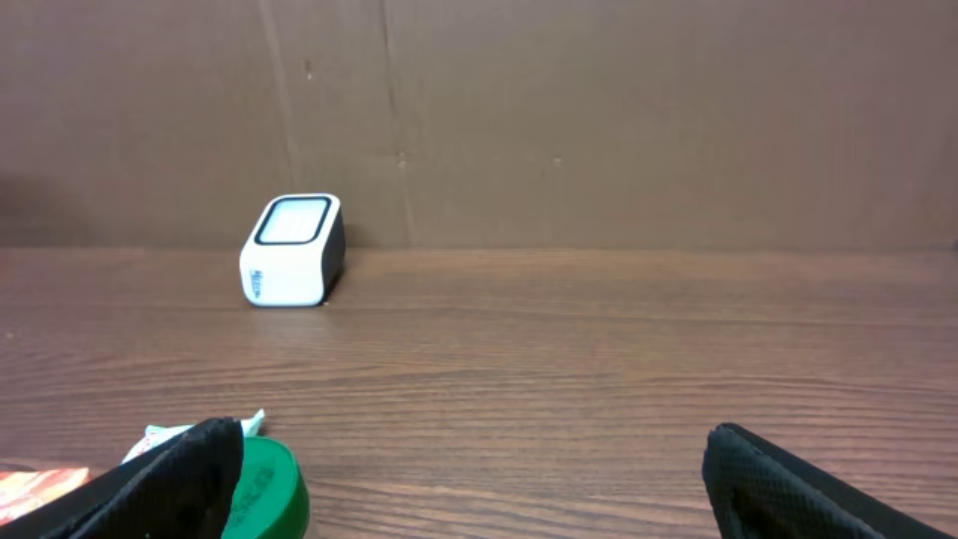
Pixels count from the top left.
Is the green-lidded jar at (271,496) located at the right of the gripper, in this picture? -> No
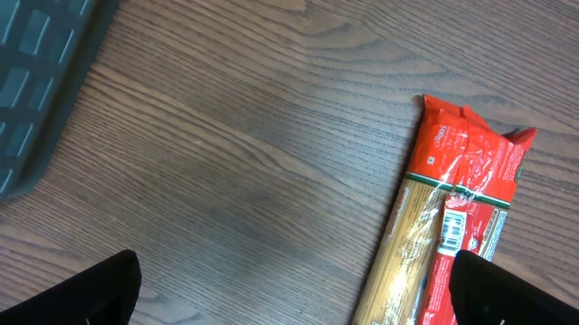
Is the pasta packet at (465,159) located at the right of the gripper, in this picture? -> Yes
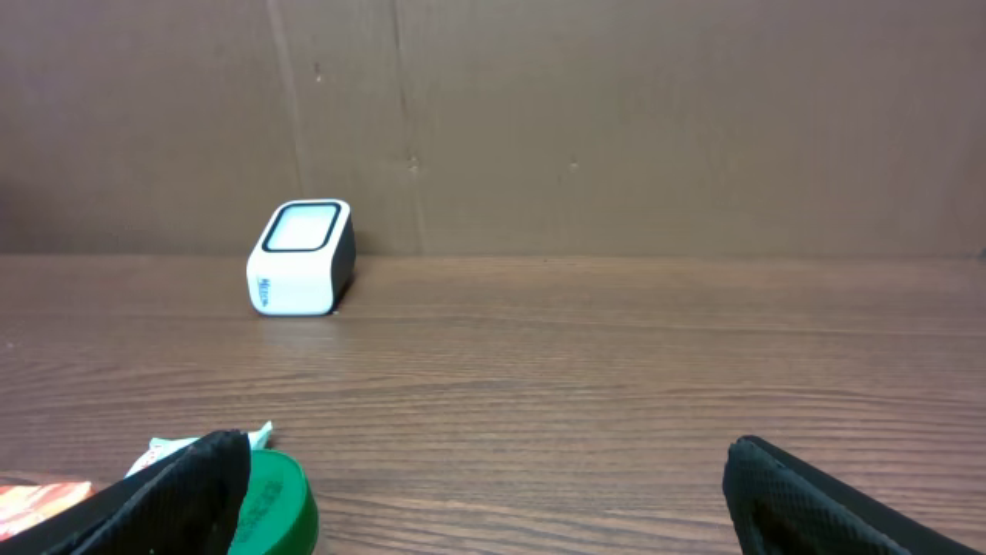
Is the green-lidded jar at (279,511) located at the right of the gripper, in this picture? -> No
